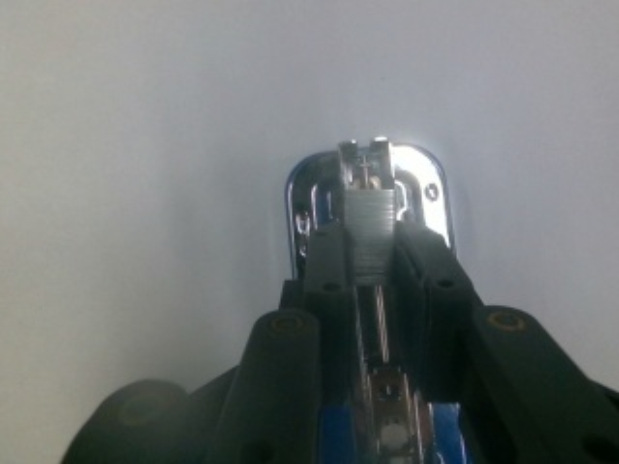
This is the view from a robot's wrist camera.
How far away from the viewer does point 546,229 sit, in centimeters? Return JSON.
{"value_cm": 14.4}

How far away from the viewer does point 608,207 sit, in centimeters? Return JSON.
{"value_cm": 14.2}

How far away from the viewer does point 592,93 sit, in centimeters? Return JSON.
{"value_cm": 14.7}

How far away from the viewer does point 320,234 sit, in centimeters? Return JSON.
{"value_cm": 9.8}

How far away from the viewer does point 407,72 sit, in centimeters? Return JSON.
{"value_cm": 15.6}

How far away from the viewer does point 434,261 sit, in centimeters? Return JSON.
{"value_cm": 8.3}

